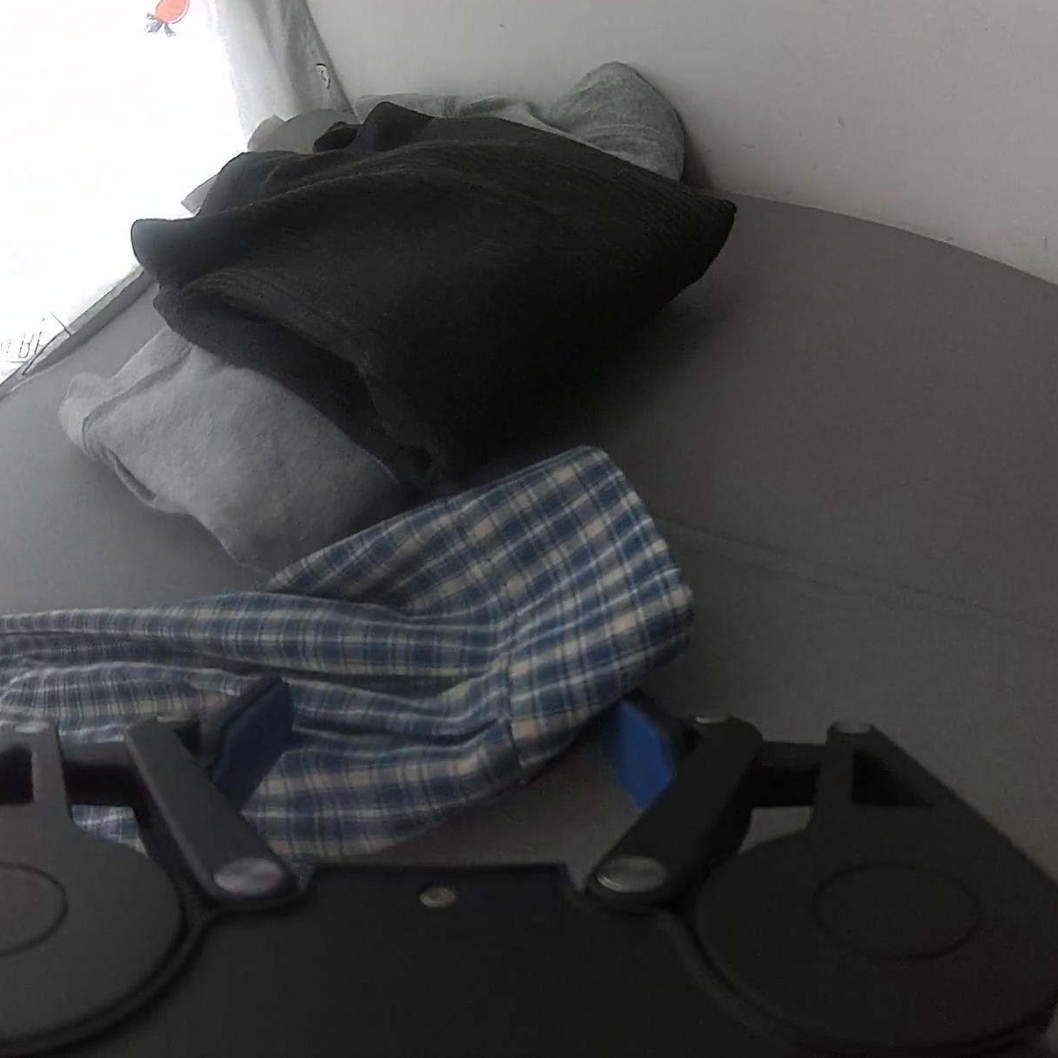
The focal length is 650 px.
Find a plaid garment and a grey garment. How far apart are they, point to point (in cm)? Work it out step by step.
Plaid garment: at (443, 648), depth: about 14.0 cm
Grey garment: at (205, 438), depth: about 22.3 cm
Offset in the image plane: about 10.4 cm
Depth offset = 22.3 - 14.0 = 8.3 cm
Distance = sqrt(offset in the image plane^2 + depth offset^2) = sqrt(10.4^2 + 8.3^2) = 13.3 cm
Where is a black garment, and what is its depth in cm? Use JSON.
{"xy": [420, 276], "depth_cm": 19.2}
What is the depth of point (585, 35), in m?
0.295
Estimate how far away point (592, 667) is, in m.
0.118
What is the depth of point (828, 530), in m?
0.166
